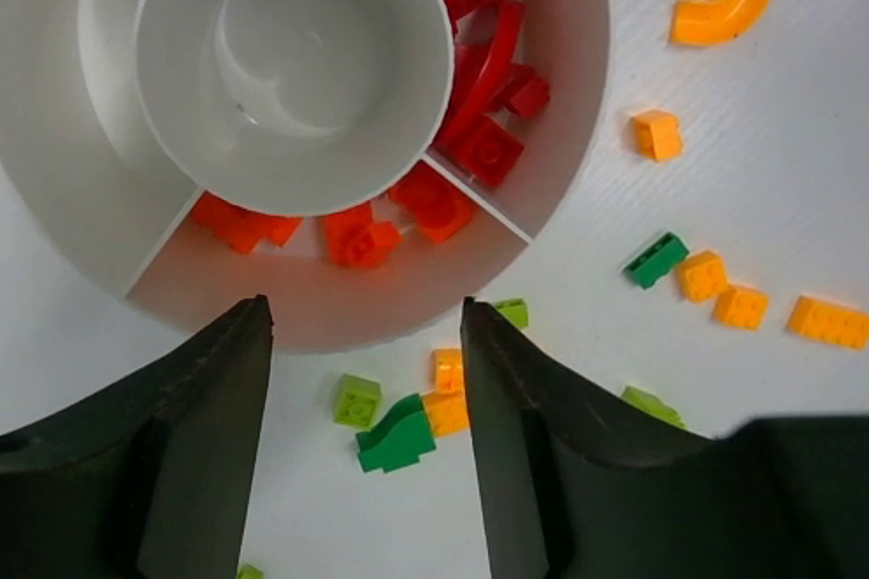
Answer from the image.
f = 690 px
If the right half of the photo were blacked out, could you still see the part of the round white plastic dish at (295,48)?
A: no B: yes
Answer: B
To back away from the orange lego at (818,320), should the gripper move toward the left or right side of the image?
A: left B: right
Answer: A
